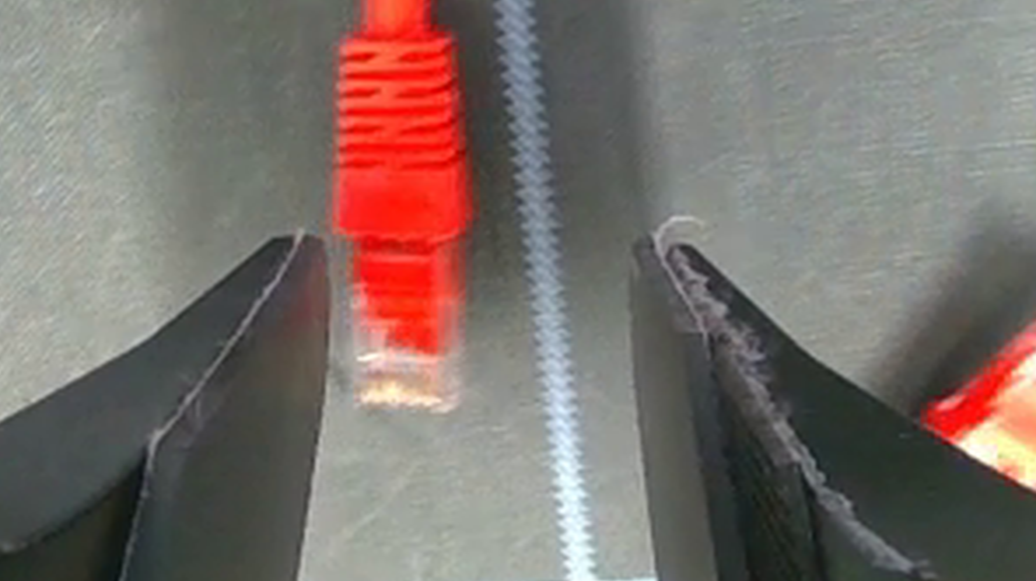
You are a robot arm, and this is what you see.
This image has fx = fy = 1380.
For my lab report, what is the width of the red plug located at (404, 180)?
Close to 14 mm.
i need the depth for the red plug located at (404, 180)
Maybe 147 mm.
